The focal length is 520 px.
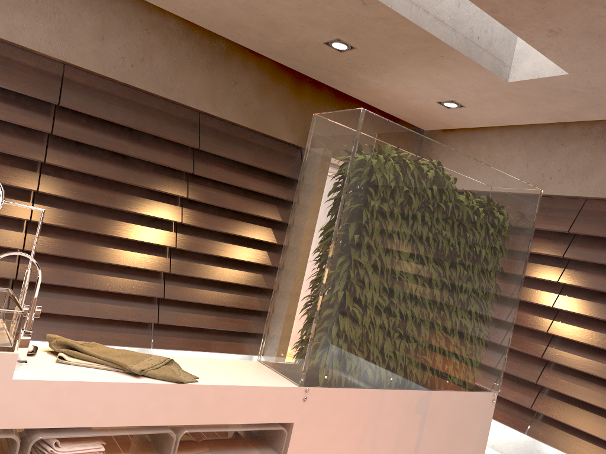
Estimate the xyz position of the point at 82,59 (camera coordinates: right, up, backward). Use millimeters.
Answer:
(-1447, 1101, -3445)

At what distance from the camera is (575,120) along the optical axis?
380cm

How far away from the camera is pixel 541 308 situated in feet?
13.1

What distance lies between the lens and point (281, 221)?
4.38 metres

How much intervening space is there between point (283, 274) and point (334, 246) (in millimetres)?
338

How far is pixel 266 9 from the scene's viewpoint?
123 inches

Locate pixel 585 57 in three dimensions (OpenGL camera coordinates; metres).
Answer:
(1.51, 0.91, -2.81)

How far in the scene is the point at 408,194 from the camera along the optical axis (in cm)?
242

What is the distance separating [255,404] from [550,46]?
2337mm

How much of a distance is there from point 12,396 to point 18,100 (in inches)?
91.2

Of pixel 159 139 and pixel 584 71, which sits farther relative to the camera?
pixel 159 139

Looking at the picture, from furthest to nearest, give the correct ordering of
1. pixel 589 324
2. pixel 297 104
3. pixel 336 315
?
1. pixel 297 104
2. pixel 589 324
3. pixel 336 315

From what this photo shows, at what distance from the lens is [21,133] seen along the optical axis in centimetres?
329

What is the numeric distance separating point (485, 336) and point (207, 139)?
2398 millimetres

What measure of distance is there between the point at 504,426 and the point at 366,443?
222 cm

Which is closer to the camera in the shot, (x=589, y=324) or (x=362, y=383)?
(x=362, y=383)

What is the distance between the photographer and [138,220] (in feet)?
12.3

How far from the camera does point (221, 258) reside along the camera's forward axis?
165 inches

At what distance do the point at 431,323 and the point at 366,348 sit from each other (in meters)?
0.43

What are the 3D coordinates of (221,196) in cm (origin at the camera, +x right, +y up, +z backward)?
(-64, 24, -408)

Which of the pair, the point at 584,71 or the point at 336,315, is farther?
the point at 584,71

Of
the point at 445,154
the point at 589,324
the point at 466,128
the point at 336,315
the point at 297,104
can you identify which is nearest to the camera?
the point at 336,315

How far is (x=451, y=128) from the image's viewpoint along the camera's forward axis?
4.72 meters
